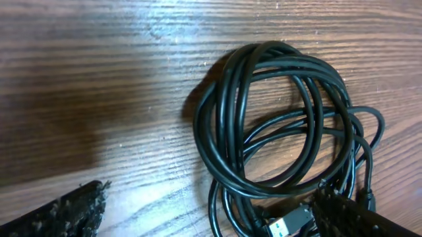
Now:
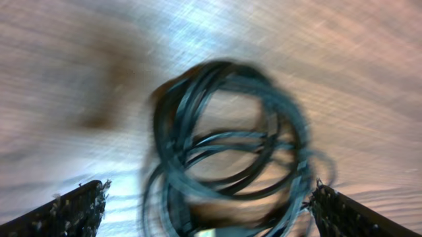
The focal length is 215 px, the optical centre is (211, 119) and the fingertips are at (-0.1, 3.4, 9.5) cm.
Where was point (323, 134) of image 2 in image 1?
[358, 85]
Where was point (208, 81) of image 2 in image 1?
[238, 78]
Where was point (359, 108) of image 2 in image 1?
[388, 45]
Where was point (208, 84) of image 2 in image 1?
[240, 82]
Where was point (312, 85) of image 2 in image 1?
[336, 38]
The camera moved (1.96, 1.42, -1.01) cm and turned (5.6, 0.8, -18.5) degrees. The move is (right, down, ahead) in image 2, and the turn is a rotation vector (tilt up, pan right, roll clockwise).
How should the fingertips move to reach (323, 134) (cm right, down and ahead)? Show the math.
Same point in image 1: (358, 85)
Lens distortion: small
Without the rotation = (358, 85) rotated by (-5.6, -0.8, 18.5) degrees = (354, 153)
Shift in x = 354 - 323 = 31 px
Pixels from centre = 354 - 211 = 143 px
Depth = (focal length × move right - pixels from centre × move ahead) / shift = (215 × 1.96 - 143 × (-1.01)) / 31 = (421.4 - (-144.43)) / 31 = 565.83 / 31 = 18.3 cm
Right of the camera = (x - centre x) × depth / focal length = (323 - 211) × 18.3 / 215 = 9.5 cm
Down from the camera = (y - centre y) × depth / focal length = (134 - 119) × 18.3 / 215 = 1.3 cm
From the fingertips = (right, down, depth) - fingertips = (9.5, 1.3, 18.3) - (-0.1, 3.4, 9.5) = (9.6, -2.1, 8.8) cm
If I closed now, would that point be between the fingertips? no
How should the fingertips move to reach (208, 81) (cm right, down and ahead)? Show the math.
Same point in image 1: (238, 78)
Lens distortion: small
Without the rotation = (238, 78) rotated by (-5.6, -0.8, 18.5) degrees = (243, 109)
Shift in x = 243 - 208 = 35 px
Pixels from centre = 243 - 211 = 32 px
Depth = (focal length × move right - pixels from centre × move ahead) / shift = (215 × 1.96 - 32 × (-1.01)) / 35 = (421.4 - (-32.32)) / 35 = 453.72 / 35 = 13.0 cm
Right of the camera = (x - centre x) × depth / focal length = (208 - 211) × 13.0 / 215 = -0.2 cm
Down from the camera = (y - centre y) × depth / focal length = (81 - 119) × 13.0 / 215 = -2.3 cm
From the fingertips = (right, down, depth) - fingertips = (-0.2, -2.3, 13.0) - (-0.1, 3.4, 9.5) = (-0.1, -5.7, 3.5) cm
If I closed now, would that point be between the fingertips? no
